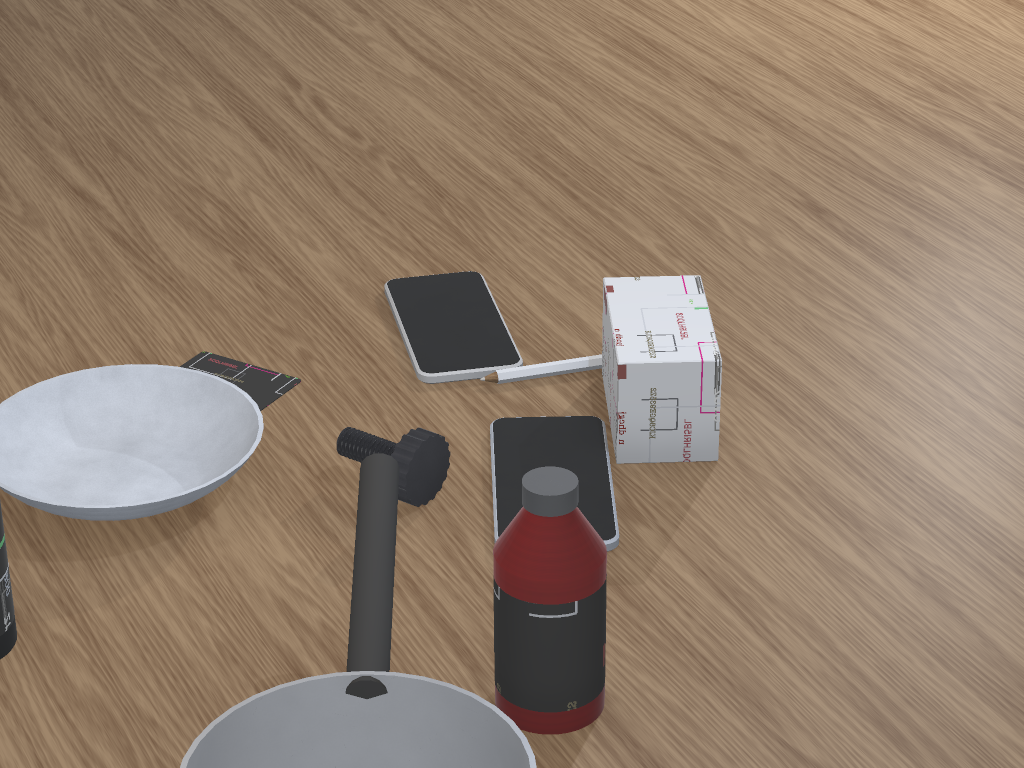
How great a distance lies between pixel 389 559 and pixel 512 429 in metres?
0.330

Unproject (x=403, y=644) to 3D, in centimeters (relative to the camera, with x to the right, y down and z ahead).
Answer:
(-6.3, 15.1, 139.4)

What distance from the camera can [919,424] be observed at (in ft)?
5.295

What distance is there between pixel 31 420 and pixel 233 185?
433mm

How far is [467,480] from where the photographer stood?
155.4cm

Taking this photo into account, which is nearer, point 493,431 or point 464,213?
point 493,431

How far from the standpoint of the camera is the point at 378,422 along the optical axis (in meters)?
1.621

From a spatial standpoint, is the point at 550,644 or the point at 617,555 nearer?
the point at 550,644

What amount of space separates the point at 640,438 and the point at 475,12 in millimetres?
859

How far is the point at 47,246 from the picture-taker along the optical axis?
6.120 feet

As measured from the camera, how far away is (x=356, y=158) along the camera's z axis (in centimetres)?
201.1

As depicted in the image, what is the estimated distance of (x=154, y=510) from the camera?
1477mm

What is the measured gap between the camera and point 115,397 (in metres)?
1.613

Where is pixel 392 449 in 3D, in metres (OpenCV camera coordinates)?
(-0.076, 0.041, 1.527)

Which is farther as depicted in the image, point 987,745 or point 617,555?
point 617,555

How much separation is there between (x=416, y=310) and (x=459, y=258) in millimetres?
107

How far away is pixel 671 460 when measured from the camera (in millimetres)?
1571
